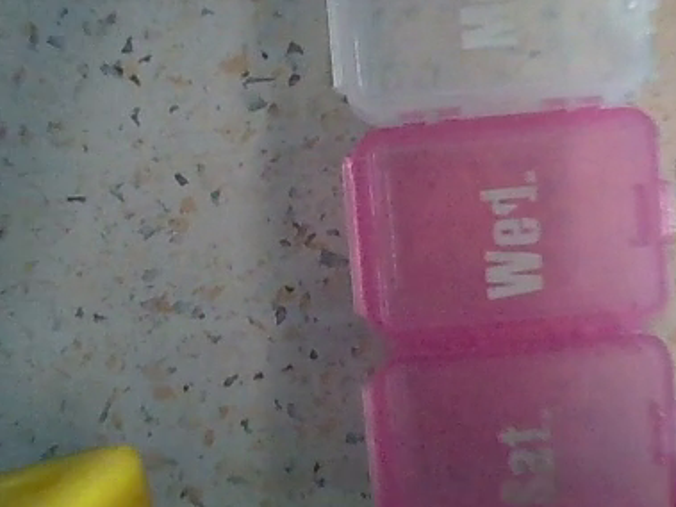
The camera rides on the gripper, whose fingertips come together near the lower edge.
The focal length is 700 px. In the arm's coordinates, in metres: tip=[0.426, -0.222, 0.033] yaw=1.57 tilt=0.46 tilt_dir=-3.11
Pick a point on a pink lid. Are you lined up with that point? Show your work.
Pink lid: at (546, 448)
Spot straight below the gripper: (426, 489)
Gap right in the picture: about 0.016 m
Gap up in the picture: about 0.006 m
Picture right, in the arm's axes = (cos(yaw), sin(yaw)) = (cos(1.57), sin(1.57)) = (0.001, 1.000)
Picture up, in the arm's axes = (-sin(yaw), cos(yaw)) = (-1.000, 0.001)
Move = gap right * picture right + gap up * picture up = 0.016 * (0.001, 1.000) + 0.006 * (-1.000, 0.001) = (-0.006, 0.016) m
New position = tip + move = (0.426, -0.222) + (-0.006, 0.016) = (0.420, -0.206) m
Length of the move = sqrt((-0.006)^2 + 0.016^2) = 0.017 m
Lined up (within 0.02 m)? 0.017 < 0.02, so yes
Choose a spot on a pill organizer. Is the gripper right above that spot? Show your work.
Pill organizer: at (511, 218)
Spot straight below the gripper: (426, 489)
Gap right in the picture: about 0.011 m
Gap up in the picture: about 0.036 m
Picture right, in the arm's axes = (cos(yaw), sin(yaw)) = (cos(1.57), sin(1.57)) = (0.001, 1.000)
Picture up, in the arm's axes = (-sin(yaw), cos(yaw)) = (-1.000, 0.001)
Move = gap right * picture right + gap up * picture up = 0.011 * (0.001, 1.000) + 0.036 * (-1.000, 0.001) = (-0.036, 0.011) m
New position = tip + move = (0.426, -0.222) + (-0.036, 0.011) = (0.390, -0.211) m
Length of the move = sqrt((-0.036)^2 + 0.011^2) = 0.038 m
Lined up (within 0.02 m)? 0.038 >= 0.02, so no
